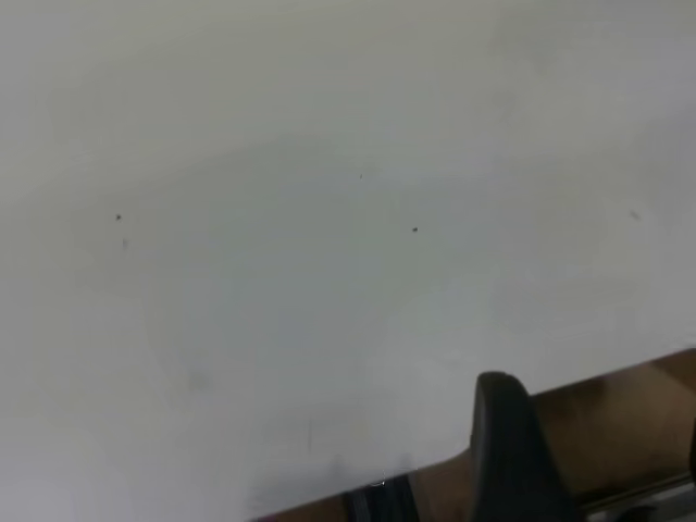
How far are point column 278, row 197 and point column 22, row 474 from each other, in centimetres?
Around 25.2cm, point to point.
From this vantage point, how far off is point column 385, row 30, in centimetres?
Maybe 51.6cm.
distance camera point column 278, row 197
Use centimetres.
I'd estimate 48.6cm.
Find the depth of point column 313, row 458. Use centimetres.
Looks like 44.4cm.
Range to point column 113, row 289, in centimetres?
It's roughly 47.0cm from the lens.
